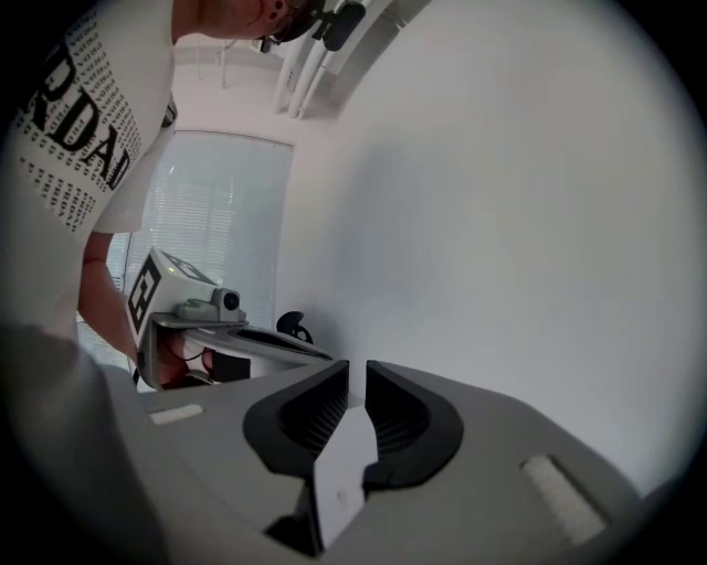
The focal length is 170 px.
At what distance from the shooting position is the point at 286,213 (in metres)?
1.184

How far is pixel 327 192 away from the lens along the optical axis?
120.4cm

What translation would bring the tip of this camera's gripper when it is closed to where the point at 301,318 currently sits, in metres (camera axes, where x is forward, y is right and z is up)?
(0.695, -0.266, -0.144)

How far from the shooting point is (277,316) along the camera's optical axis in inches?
44.07

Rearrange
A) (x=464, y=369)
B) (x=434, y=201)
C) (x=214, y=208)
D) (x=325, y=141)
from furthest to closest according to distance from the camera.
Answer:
(x=325, y=141) > (x=214, y=208) > (x=434, y=201) > (x=464, y=369)

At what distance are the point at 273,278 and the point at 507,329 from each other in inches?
49.24

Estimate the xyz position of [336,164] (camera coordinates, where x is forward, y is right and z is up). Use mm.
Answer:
(1105, -143, 861)

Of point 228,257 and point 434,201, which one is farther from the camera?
point 228,257

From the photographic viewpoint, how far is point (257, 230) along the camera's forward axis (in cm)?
108.0

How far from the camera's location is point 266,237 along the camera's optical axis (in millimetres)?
1110

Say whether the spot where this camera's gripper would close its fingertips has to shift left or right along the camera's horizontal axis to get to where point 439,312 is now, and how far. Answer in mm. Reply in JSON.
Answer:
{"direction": "right", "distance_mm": 214}

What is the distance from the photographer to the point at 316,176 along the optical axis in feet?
4.306

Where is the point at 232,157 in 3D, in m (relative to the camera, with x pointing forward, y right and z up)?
(0.963, -0.975, 0.971)

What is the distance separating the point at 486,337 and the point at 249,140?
1.887 metres

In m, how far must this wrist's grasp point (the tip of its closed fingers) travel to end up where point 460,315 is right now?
0.333

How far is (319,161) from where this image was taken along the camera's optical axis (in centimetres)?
133.2

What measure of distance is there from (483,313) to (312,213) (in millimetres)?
1321

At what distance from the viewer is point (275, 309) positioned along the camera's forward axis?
111.4 centimetres

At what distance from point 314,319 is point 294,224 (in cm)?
74.6

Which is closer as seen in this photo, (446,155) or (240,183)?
(446,155)

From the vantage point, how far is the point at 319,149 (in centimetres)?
133.4

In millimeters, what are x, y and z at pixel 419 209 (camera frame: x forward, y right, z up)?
(454, 189, 208)

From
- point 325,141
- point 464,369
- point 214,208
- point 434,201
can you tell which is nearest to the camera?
point 464,369

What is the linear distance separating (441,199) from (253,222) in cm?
119.5

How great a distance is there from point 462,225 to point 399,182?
30.1 cm

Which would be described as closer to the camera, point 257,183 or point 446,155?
point 446,155

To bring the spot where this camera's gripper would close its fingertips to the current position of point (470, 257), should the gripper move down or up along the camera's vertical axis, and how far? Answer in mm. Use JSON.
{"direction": "up", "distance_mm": 100}
